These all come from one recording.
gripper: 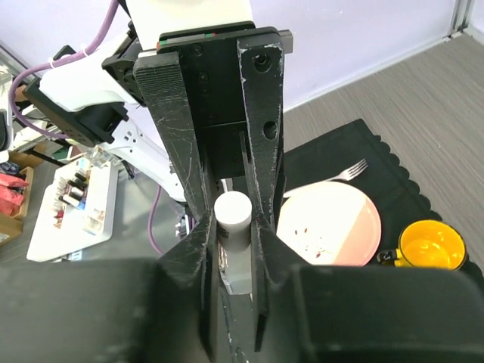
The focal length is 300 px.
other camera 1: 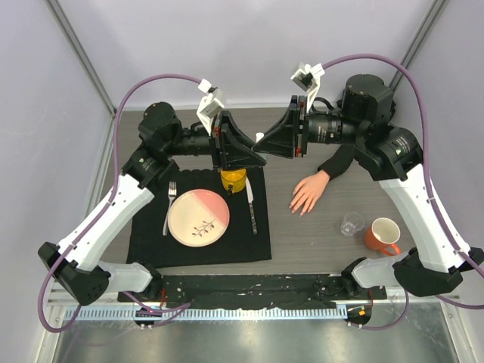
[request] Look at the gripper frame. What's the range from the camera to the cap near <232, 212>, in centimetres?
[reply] About 12 cm.
